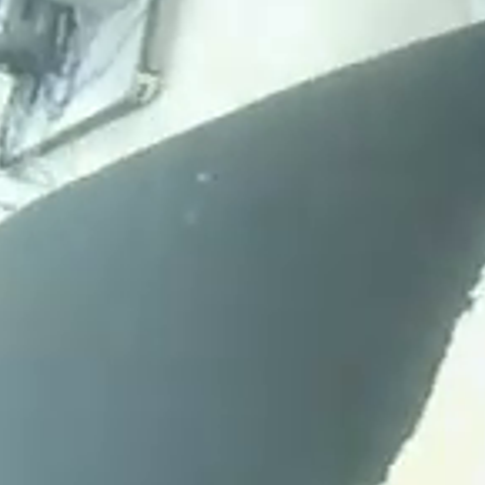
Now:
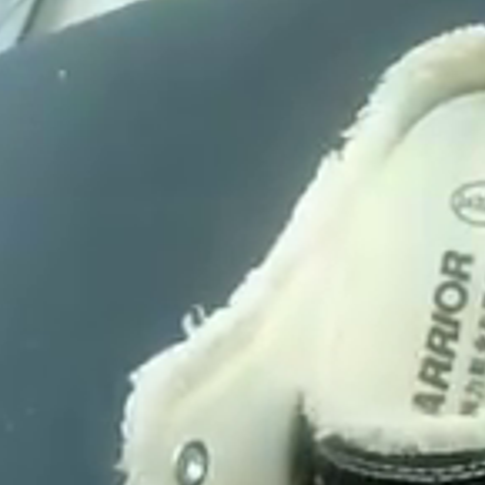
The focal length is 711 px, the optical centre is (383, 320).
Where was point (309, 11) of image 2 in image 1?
[418, 112]
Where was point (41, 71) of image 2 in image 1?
[181, 174]
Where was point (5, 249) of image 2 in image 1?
[182, 349]
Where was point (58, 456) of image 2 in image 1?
out of view
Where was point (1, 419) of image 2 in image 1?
out of view
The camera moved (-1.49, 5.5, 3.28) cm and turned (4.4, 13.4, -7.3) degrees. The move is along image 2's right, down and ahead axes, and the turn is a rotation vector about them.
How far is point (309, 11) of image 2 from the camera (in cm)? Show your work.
In image 1: (418, 112)
Lens distortion: too large to triangulate
Depth ≈ 26.2 cm
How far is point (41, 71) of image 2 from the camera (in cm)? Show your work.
In image 1: (181, 174)
Lens distortion: too large to triangulate
Depth ≈ 31.8 cm
